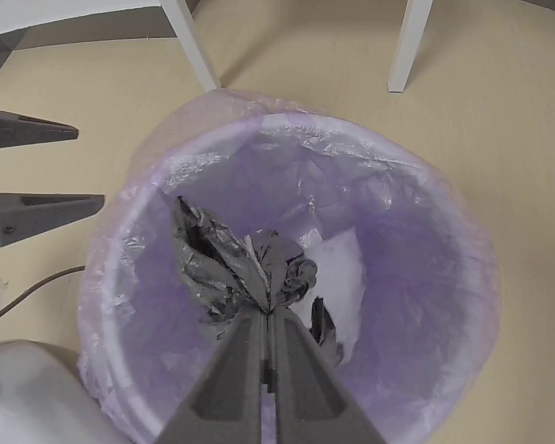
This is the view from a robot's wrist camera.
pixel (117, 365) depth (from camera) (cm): 15.1
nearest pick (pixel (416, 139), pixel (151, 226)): pixel (151, 226)
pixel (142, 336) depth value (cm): 17.5
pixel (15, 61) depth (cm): 65.2
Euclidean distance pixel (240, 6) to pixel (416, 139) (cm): 51.1
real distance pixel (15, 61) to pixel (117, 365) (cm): 115.5
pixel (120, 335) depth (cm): 16.0
